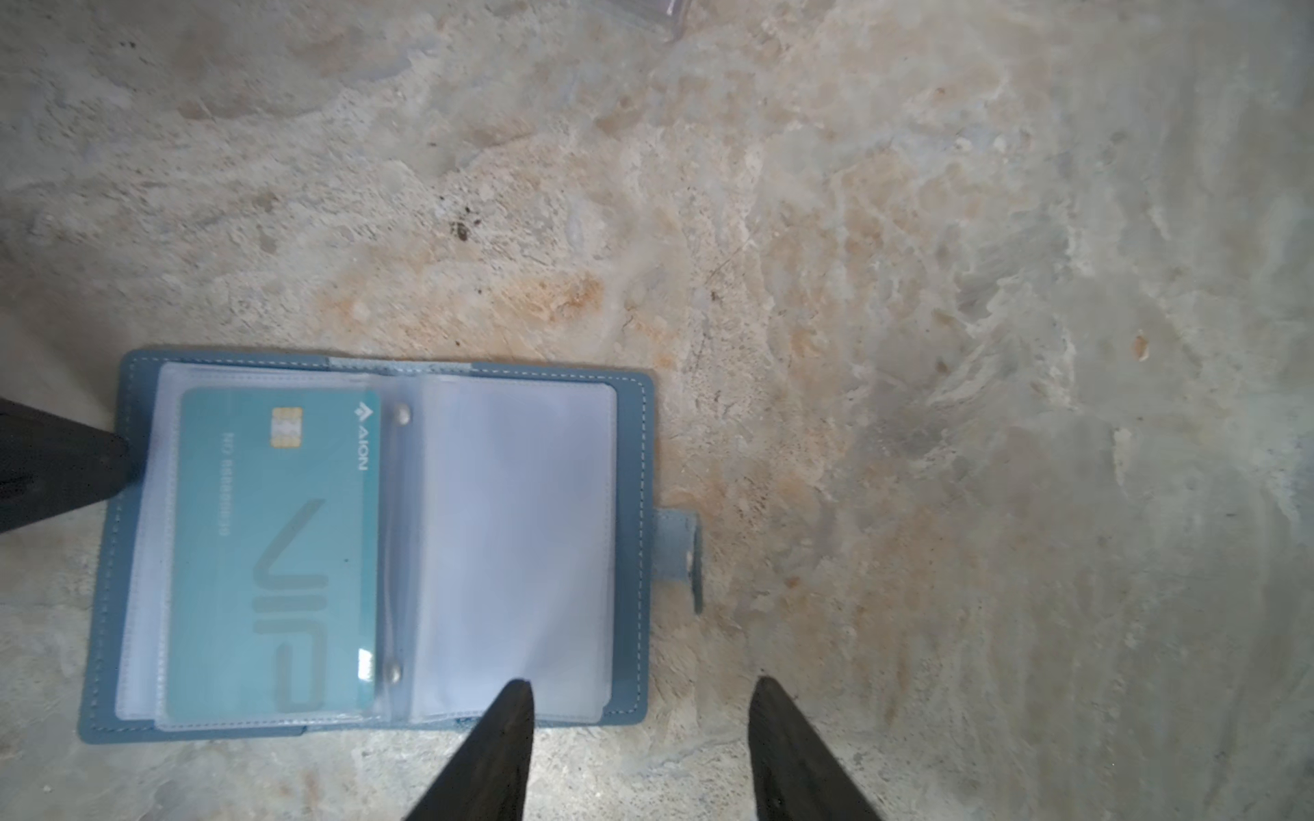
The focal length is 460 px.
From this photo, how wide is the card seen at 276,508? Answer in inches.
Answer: 2.2 inches.
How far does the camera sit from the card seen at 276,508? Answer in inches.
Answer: 5.2 inches.
